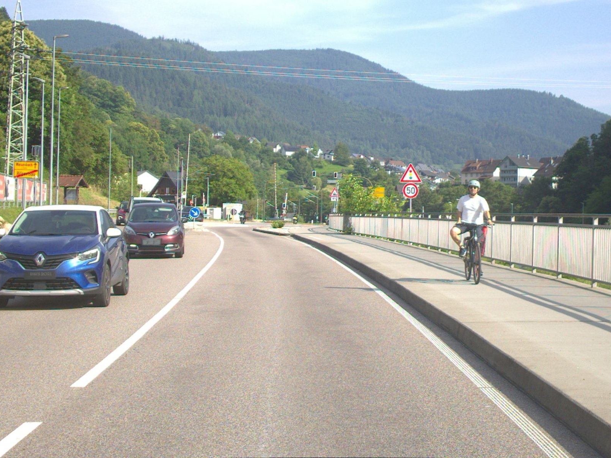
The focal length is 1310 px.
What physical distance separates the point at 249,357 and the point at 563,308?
5.52m

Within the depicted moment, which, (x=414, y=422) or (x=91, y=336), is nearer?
(x=414, y=422)

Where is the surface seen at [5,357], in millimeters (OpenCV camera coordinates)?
(-3045, 1295, 13318)

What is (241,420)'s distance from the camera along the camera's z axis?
30.2 feet

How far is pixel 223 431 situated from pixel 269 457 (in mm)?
1102

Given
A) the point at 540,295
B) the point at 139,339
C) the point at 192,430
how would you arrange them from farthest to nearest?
the point at 540,295 > the point at 139,339 > the point at 192,430

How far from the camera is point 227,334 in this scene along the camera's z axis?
1560 centimetres

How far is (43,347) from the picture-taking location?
563 inches

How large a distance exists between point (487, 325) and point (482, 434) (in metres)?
6.13

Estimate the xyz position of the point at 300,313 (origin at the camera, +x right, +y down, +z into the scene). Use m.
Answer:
(-0.07, 1.20, 18.64)

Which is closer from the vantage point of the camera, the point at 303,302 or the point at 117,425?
the point at 117,425

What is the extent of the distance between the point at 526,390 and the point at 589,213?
39.0 ft

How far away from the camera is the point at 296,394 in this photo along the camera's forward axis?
1061cm

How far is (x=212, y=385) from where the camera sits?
11.2 meters

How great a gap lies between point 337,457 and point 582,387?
263 centimetres

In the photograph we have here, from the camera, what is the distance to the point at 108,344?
14497mm

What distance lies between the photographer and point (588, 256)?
22486 millimetres

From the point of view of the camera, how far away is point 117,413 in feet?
31.6

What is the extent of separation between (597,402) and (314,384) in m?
2.93

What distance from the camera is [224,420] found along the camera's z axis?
370 inches

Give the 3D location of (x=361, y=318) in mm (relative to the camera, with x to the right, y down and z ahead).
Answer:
(764, 1225, 17978)

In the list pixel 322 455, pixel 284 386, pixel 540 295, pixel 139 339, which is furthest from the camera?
pixel 540 295

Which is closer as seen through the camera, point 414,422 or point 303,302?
point 414,422
